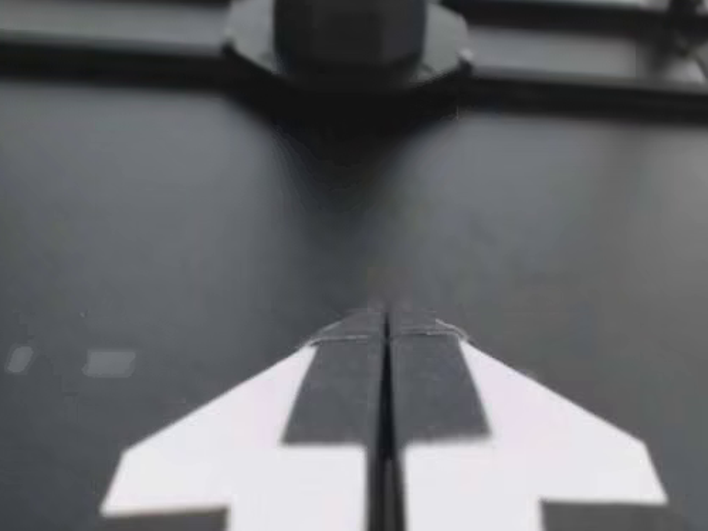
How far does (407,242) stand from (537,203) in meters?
0.10

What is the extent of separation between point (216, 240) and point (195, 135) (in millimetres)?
128

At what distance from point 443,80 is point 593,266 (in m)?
0.23

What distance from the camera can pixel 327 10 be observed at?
0.69 m

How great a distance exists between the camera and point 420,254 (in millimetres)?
558

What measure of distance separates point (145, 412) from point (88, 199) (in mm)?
192

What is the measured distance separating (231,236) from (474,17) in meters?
0.41

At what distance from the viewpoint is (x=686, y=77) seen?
2.580 ft

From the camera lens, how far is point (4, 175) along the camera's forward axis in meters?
0.60

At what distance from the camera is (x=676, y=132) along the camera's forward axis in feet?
2.30

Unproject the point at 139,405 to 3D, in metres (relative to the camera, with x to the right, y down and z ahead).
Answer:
(-0.106, 0.069, 0.452)

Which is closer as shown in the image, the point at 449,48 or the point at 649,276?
the point at 649,276

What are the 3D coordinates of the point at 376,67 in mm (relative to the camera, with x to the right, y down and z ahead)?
(18, -154, 709)

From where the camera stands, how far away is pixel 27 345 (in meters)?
0.48

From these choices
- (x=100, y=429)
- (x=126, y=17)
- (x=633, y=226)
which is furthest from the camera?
(x=126, y=17)

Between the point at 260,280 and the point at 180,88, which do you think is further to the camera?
the point at 180,88

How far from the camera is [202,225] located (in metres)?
0.57

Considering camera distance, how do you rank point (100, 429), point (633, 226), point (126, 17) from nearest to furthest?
point (100, 429)
point (633, 226)
point (126, 17)

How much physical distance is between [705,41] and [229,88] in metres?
0.48

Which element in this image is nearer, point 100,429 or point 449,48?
point 100,429

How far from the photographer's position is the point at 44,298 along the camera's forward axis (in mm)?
510

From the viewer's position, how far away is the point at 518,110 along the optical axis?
0.71 metres

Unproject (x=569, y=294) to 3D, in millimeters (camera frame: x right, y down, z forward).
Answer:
(129, 17, 536)
